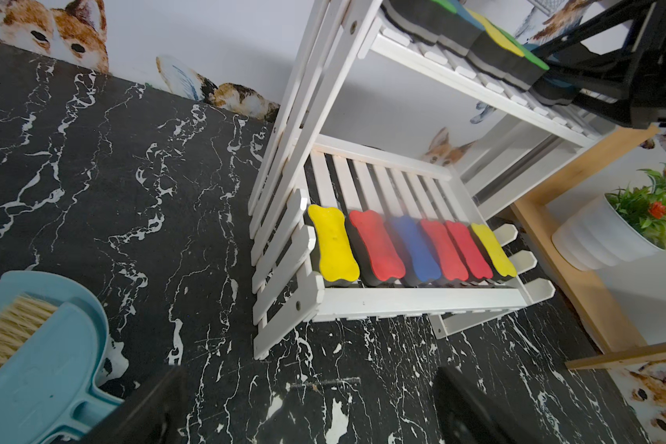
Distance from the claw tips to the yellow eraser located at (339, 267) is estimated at 12.2 centimetres.
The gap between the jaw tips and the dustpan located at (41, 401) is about 24.2 centimetres.
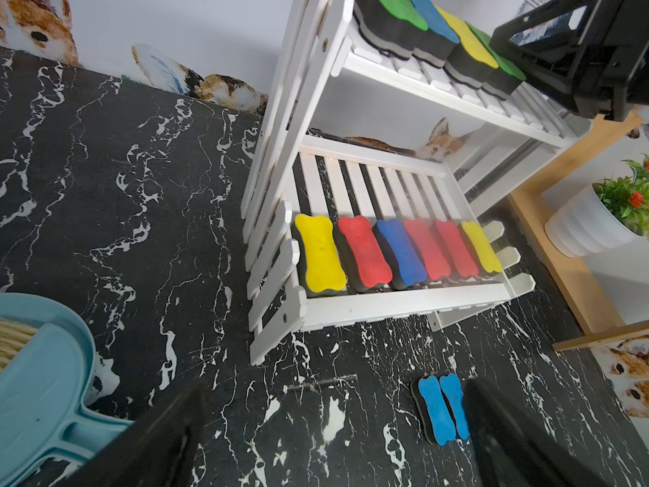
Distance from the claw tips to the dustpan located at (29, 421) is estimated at 27.1 centimetres.
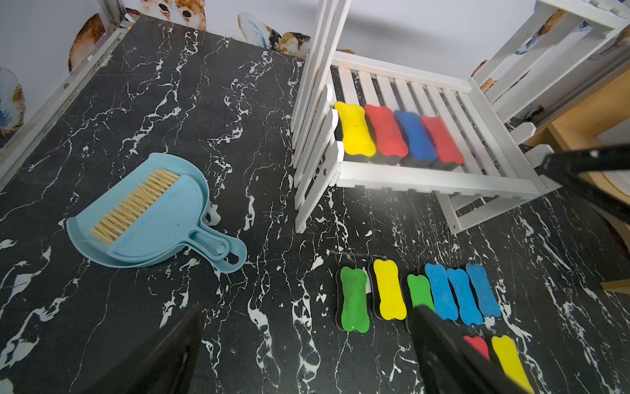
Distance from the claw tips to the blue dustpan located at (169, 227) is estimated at 24.0 centimetres.
